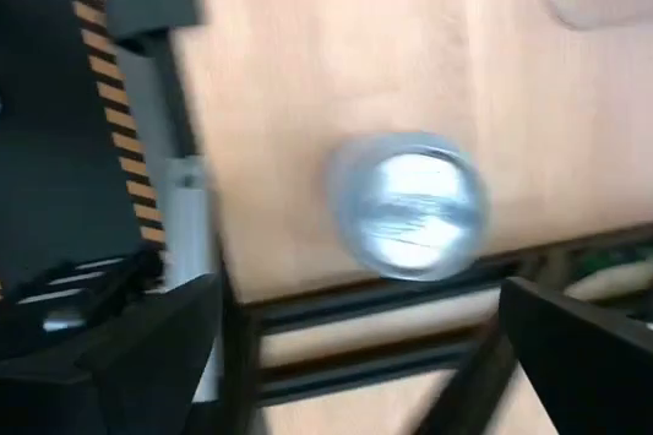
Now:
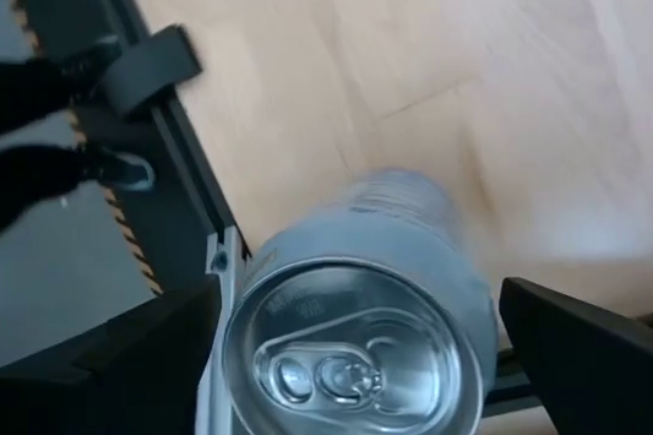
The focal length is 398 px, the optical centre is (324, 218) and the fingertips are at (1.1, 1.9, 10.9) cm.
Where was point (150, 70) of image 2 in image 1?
[147, 10]
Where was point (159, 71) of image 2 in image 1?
[157, 14]
